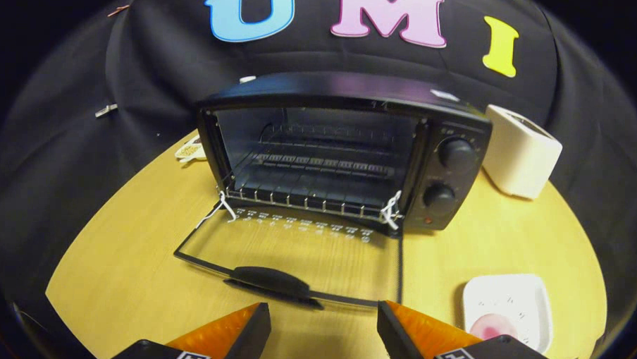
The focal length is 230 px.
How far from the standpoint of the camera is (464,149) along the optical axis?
197 mm

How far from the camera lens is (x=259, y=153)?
1.276 ft

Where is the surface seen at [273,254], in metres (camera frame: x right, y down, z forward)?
(-0.059, 0.109, 0.278)

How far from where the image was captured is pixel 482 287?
0.651 feet

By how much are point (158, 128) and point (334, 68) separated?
2.134 ft

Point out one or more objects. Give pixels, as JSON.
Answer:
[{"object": "wooden table", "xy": [116, 267]}]

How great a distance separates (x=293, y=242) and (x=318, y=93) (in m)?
0.212

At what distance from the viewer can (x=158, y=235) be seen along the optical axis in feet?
1.043

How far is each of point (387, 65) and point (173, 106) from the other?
0.739m

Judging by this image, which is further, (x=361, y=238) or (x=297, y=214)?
(x=297, y=214)

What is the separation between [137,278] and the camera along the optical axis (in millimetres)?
236

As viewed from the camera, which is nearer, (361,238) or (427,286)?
(427,286)

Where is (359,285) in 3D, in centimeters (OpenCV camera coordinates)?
(4.6, 13.5, 23.1)

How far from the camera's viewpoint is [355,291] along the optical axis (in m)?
0.223

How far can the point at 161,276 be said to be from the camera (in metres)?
0.244

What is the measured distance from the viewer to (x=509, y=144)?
1.135 feet

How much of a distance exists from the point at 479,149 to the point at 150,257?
0.478 m

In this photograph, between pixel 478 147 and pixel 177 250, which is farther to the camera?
pixel 177 250
